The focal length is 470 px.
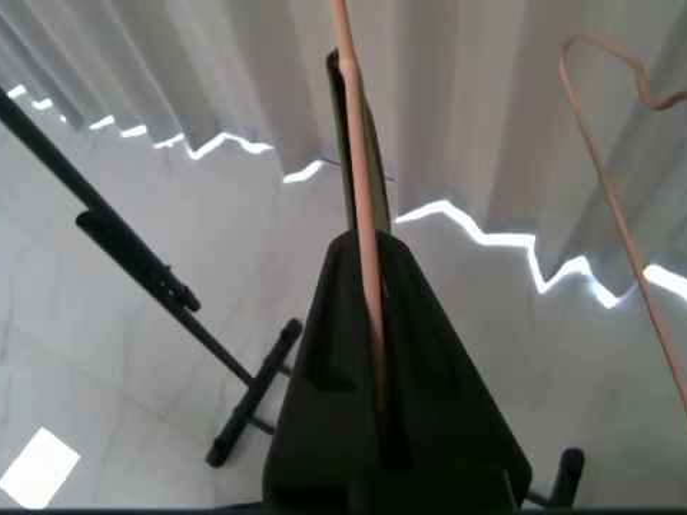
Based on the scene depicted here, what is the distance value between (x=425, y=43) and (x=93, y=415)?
1.19 meters

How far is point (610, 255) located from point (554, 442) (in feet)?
1.47

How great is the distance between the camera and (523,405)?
1058 mm

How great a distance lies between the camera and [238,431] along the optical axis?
1091mm

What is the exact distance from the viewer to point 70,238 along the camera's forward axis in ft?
4.79

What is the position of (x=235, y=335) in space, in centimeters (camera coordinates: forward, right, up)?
(123.7, -29.3, -21.1)

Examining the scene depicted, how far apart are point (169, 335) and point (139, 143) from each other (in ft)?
2.61

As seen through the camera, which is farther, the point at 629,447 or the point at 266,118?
the point at 266,118

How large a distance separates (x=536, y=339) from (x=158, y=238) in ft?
3.69

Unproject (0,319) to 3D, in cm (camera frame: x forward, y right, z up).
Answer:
(133.4, -103.2, -18.8)

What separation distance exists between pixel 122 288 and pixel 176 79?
653 millimetres

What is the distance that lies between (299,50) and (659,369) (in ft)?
3.71

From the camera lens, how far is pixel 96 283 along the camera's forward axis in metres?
1.36

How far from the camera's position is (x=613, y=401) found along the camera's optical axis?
40.80 inches

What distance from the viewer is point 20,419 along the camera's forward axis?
117.3 cm

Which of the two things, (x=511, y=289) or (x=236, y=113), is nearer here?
(x=511, y=289)

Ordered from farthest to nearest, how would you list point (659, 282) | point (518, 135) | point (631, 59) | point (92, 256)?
point (92, 256) → point (659, 282) → point (518, 135) → point (631, 59)

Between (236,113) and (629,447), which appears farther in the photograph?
(236,113)

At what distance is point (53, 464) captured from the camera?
1.11 metres

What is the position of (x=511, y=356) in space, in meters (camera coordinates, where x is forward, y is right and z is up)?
(1.117, 0.403, -0.238)

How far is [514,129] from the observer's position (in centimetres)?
95.9

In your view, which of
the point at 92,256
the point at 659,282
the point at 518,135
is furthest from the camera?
the point at 92,256

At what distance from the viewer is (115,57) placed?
52.78 inches
